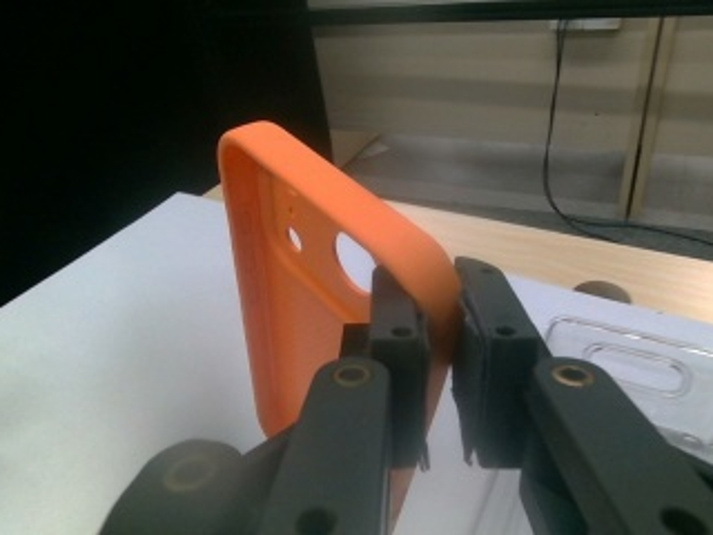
<question>what is distance of the point at (350,391) to the camera
[A] 0.02 meters
[B] 0.06 meters
[C] 0.01 meters
[D] 0.04 meters</question>
<answer>B</answer>
<question>Given the point at (642,119) and the point at (223,502), return the one closer to the camera.
[A] the point at (642,119)
[B] the point at (223,502)</question>
<answer>B</answer>
<question>Where along the depth axis is the point at (199,433), counting from the camera?
[A] 0.36 meters
[B] 1.50 meters
[C] 0.73 meters
[D] 3.07 meters</question>
<answer>A</answer>
